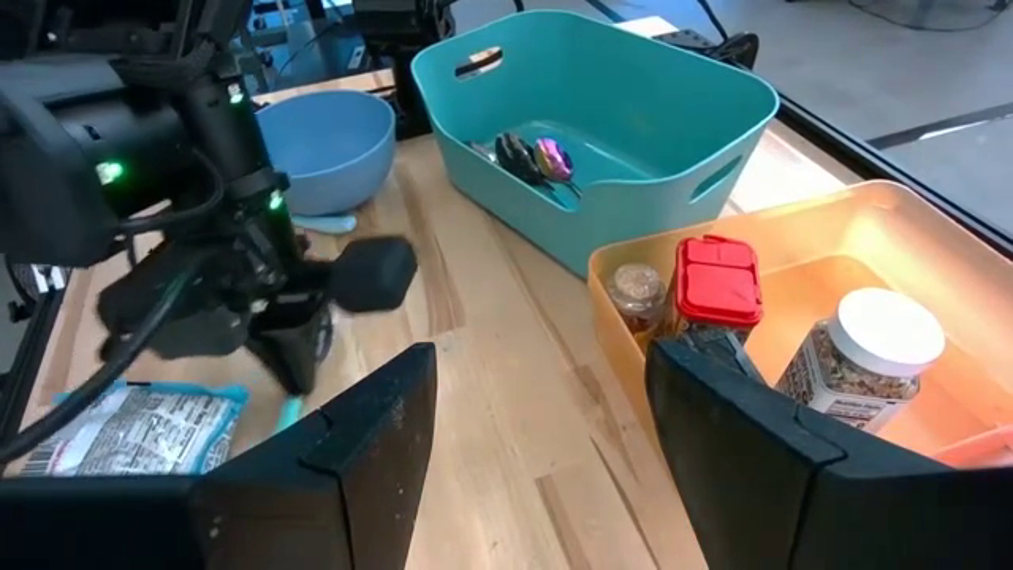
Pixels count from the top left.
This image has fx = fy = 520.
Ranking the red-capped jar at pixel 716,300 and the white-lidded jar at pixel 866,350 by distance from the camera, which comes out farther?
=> The red-capped jar.
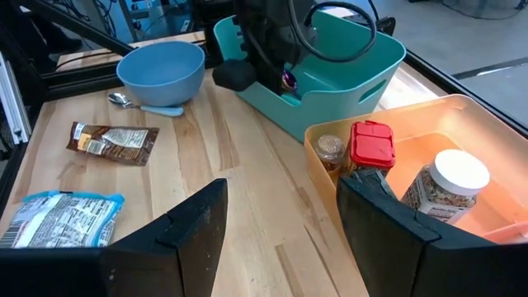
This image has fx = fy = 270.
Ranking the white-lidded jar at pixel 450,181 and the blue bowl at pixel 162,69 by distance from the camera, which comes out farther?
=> The blue bowl.
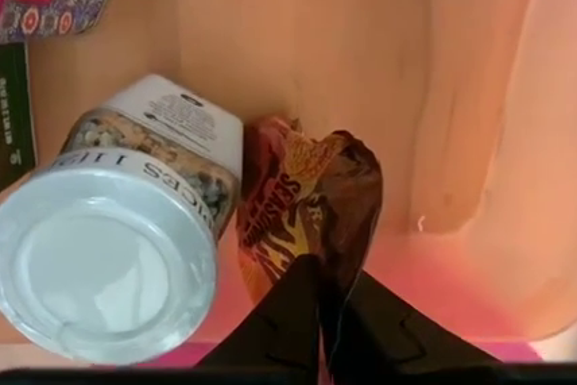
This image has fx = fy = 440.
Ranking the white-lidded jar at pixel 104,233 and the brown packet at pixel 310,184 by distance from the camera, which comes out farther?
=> The brown packet.
